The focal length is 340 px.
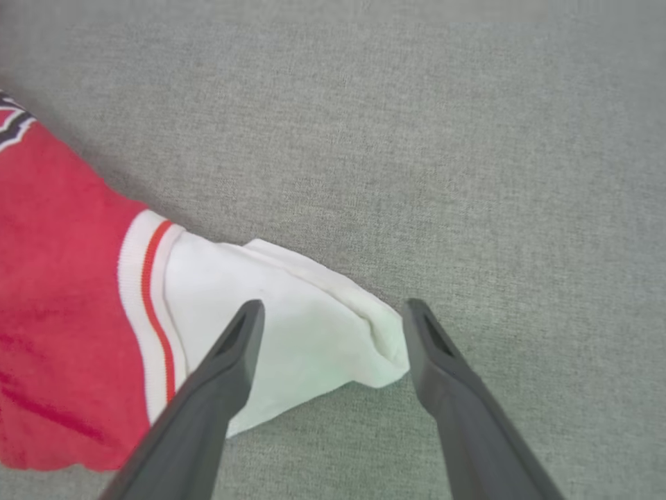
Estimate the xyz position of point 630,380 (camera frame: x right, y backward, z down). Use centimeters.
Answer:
(13.7, -15.1, 6.0)

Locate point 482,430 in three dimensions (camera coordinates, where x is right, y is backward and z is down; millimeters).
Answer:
(29, -64, 35)

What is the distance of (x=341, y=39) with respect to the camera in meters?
0.218

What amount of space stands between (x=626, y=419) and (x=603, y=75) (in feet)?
0.659

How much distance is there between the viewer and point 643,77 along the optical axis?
8.68 inches

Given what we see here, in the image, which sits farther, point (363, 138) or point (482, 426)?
point (363, 138)

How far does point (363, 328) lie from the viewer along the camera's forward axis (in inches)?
5.21

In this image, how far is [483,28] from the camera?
0.747 feet

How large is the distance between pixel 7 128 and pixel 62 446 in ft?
0.452

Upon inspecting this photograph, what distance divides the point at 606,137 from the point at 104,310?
27.0 cm

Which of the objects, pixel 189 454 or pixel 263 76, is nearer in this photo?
pixel 189 454

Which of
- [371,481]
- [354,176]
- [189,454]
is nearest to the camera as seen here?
[189,454]

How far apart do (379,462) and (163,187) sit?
6.53 inches

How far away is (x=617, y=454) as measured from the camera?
141 millimetres

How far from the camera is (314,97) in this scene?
19.9 cm

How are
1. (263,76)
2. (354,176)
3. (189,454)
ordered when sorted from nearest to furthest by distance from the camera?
(189,454) → (354,176) → (263,76)

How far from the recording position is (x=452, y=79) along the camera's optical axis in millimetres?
208

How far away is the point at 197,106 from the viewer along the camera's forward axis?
195mm

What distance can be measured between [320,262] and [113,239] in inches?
3.41

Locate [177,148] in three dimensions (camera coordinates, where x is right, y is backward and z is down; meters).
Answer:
(-0.082, -0.184, -0.054)

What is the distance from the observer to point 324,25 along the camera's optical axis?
22.3 centimetres

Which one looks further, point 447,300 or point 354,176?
point 354,176

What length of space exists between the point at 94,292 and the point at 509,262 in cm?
18.4
